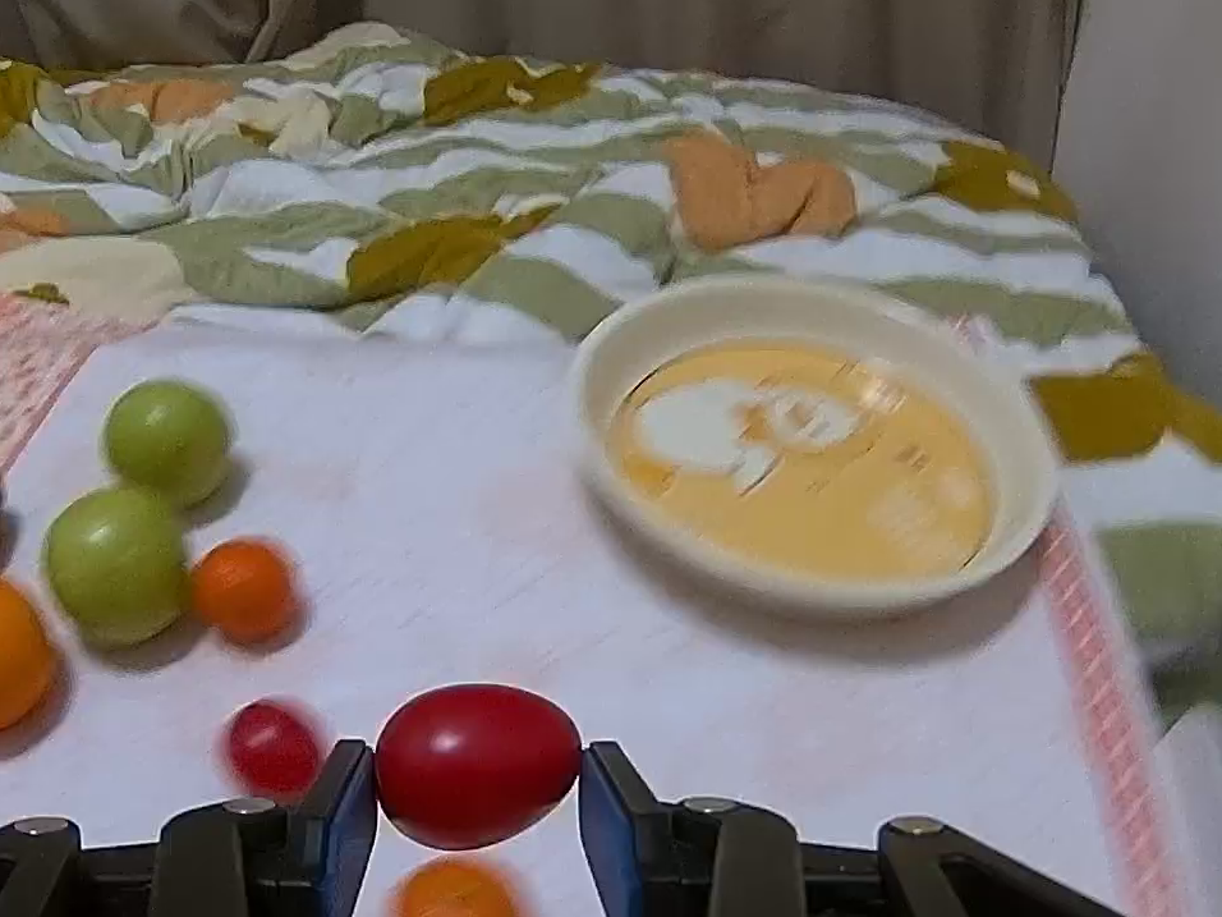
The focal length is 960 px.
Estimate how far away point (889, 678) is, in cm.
30.9
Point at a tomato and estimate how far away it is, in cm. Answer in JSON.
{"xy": [474, 764], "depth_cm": 13.5}
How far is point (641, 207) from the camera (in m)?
0.851
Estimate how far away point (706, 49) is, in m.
1.331
